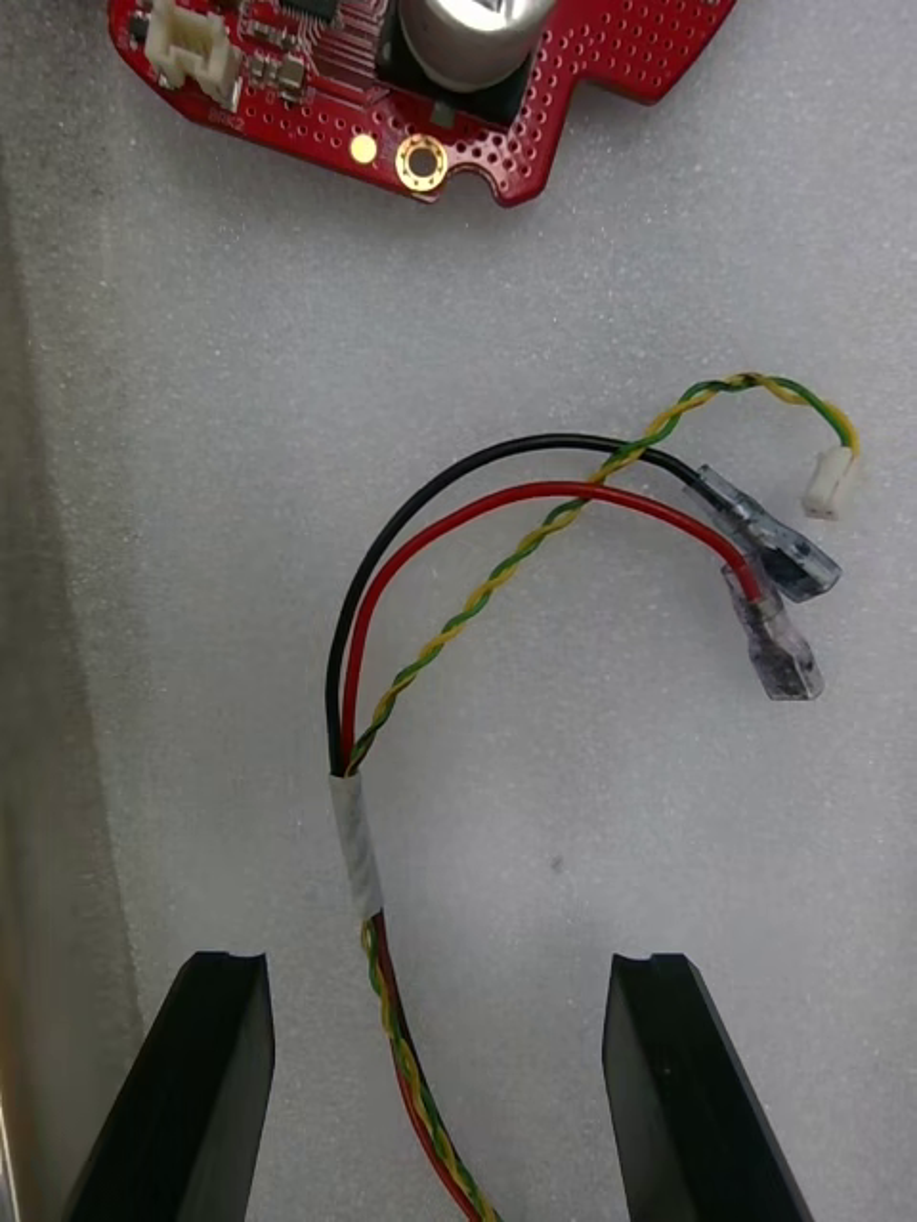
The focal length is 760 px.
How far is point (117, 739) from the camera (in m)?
0.119
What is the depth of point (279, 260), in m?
0.099
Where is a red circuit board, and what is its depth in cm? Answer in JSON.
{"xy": [342, 107], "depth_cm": 8.6}
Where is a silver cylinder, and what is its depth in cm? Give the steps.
Position in the image: (449, 44)
Endpoints: (409, 45), (533, 45)
Size in pixels = 533 - 409 = 124 px
Real size ≈ 1.3 cm
Depth = focal length · real size / size in pixels = 760 · 1.3 / 124 = 8.0 cm
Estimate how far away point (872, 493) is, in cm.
10.3
